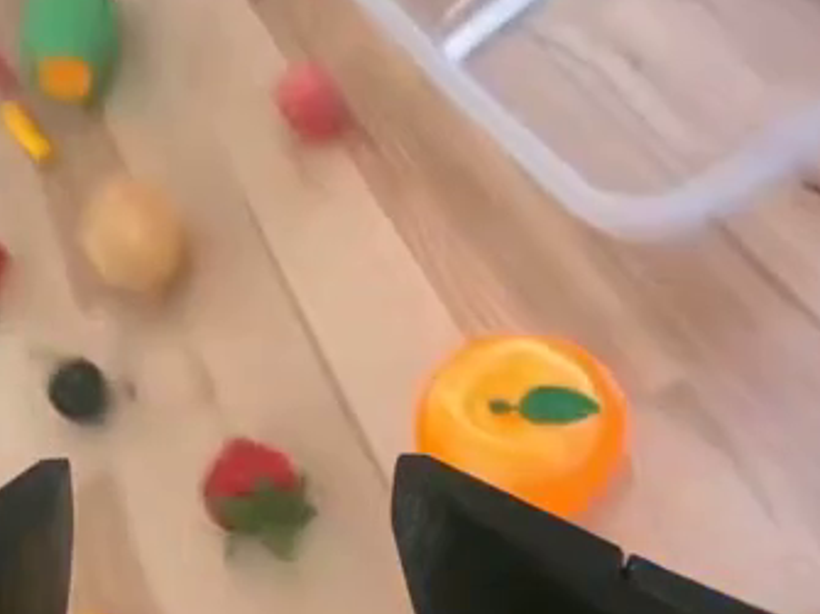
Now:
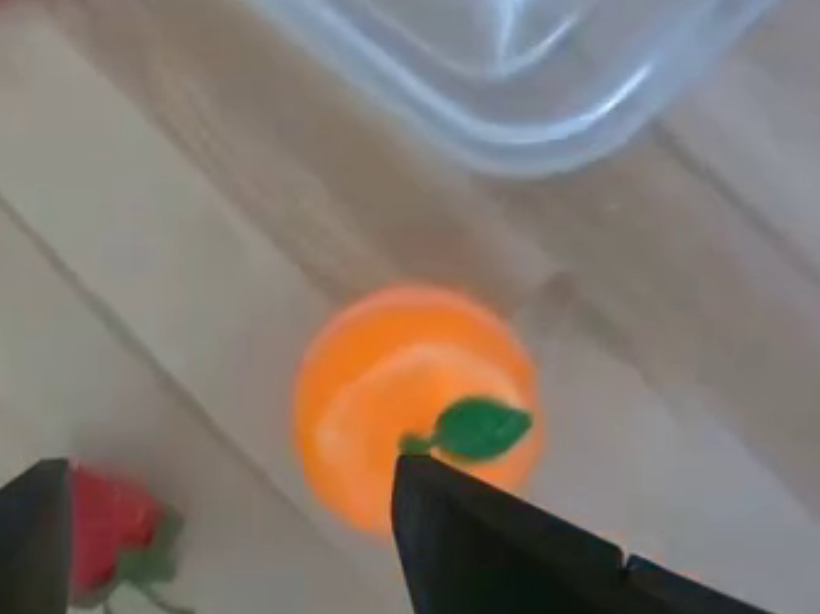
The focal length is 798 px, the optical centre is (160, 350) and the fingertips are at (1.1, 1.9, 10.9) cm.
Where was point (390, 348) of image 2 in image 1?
[502, 341]
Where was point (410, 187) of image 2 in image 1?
[565, 296]
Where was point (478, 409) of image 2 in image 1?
[558, 392]
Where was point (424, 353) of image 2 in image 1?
[523, 346]
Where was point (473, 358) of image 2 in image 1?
[563, 360]
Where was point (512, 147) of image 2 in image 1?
[616, 204]
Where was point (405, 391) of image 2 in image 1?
[502, 369]
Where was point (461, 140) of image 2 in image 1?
[582, 197]
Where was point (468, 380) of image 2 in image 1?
[555, 372]
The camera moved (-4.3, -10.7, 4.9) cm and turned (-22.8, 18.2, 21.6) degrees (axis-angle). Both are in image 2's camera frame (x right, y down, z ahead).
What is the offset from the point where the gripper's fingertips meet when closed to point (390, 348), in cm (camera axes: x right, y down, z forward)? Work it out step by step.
Same point in image 1: (502, 341)
Lens distortion: small
With the camera's turn undone = (502, 341) rotated by (22.8, -18.2, -21.6) degrees = (165, -64)
Shift in y = -64 − 348 = -412 px
Pixels from centre = -64 − 350 = -414 px
Depth = (focal length × move down − pixels from centre × move ahead) / shift = (798 × (-10.7) − (-414) × 4.9) / (-412) = (-8538.6 − (-2028.6)) / (-412) = -6510 / (-412) = 15.8 cm
Right of the camera = (x − centre x) × depth / focal length = (390 − 160) × 15.8 / 798 = 4.6 cm
Down from the camera = (y − centre y) × depth / focal length = (348 − 350) × 15.8 / 798 = 0.0 cm
From the fingertips = (right, down, depth) − fingertips = (4.6, 0.0, 15.8) − (1.1, 1.9, 10.9) = (3.5, -1.9, 4.9) cm
Between the fingers? no
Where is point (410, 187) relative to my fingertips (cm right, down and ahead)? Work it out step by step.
Same point in image 1: (565, 296)
Lens distortion: small
With the camera's turn undone = (565, 296) rotated by (22.8, -18.2, -21.6) degrees = (209, -134)
Shift in y = -134 − 187 = -321 px
Pixels from centre = -134 − 350 = -484 px
Depth = (focal length × move down − pixels from centre × move ahead) / shift = (798 × (-10.7) − (-484) × 4.9) / (-321) = (-8538.6 − (-2371.6)) / (-321) = -6167 / (-321) = 19.2 cm
Right of the camera = (x − centre x) × depth / focal length = (410 − 160) × 19.2 / 798 = 6.0 cm
Down from the camera = (y − centre y) × depth / focal length = (187 − 350) × 19.2 / 798 = -3.9 cm
From the fingertips = (right, down, depth) − fingertips = (6.0, -3.9, 19.2) − (1.1, 1.9, 10.9) = (4.9, -5.8, 8.3) cm
Between the fingers? no
